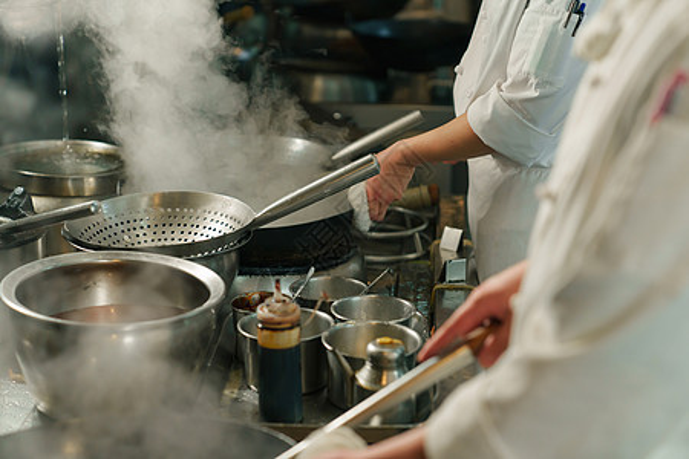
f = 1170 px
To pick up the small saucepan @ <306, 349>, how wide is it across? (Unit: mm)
Approximately 109 mm.
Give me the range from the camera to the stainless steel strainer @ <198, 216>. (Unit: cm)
173.1 cm, roughly.
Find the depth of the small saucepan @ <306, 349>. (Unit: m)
1.498 m, roughly.
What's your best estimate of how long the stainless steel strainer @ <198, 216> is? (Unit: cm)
It measures roughly 46.3 cm.
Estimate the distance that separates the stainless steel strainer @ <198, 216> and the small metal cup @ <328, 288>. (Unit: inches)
8.7 in
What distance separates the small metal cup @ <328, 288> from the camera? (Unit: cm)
Its depth is about 173.1 cm.
